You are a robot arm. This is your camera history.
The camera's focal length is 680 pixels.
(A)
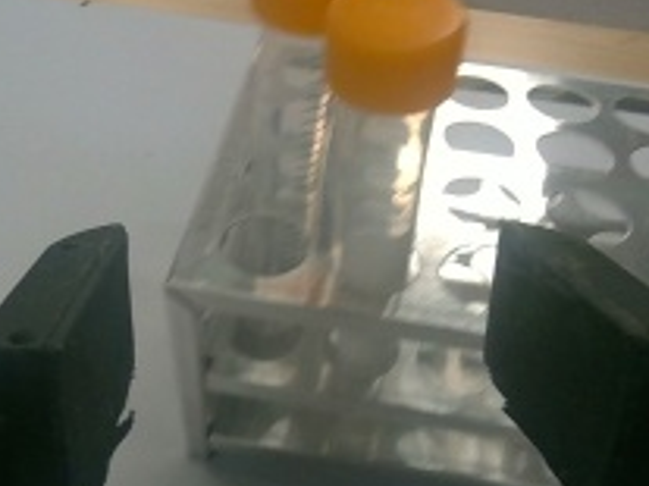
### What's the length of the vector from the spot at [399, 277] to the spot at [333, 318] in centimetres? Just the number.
1.6

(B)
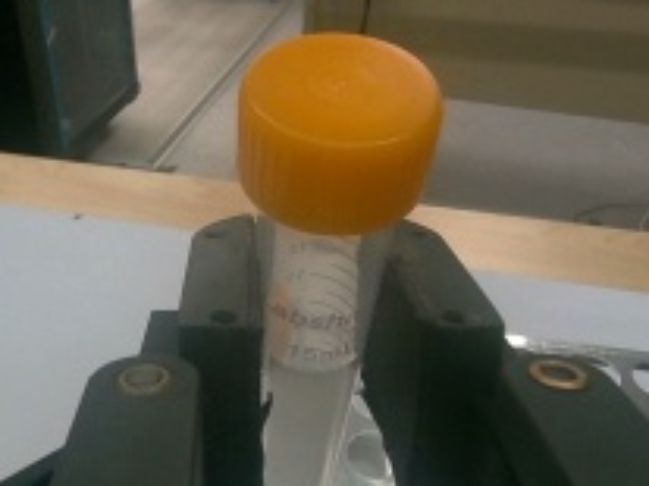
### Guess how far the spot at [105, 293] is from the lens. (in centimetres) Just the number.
36.5

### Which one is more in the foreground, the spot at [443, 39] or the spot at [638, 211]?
spot at [443, 39]

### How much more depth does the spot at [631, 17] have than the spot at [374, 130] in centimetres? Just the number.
128.7

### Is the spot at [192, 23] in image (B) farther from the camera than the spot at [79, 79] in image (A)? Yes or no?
yes

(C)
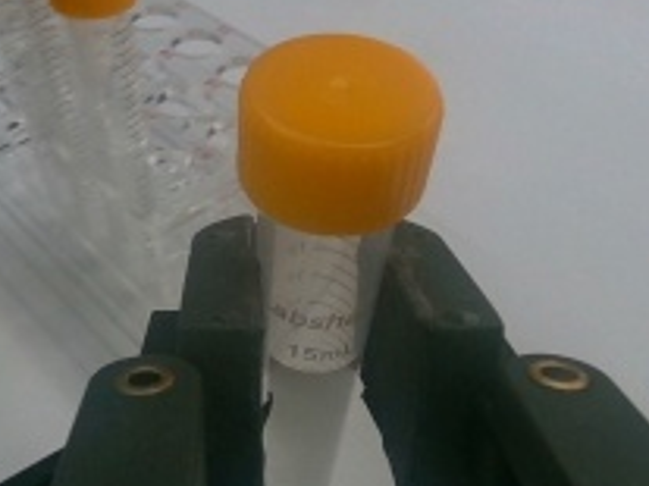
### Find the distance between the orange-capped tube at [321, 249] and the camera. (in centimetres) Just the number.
6.9

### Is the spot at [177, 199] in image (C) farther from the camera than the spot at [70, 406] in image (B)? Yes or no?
no

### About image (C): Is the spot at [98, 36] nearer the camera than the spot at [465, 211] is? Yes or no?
yes

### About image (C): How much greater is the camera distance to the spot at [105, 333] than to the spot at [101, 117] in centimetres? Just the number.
5.0

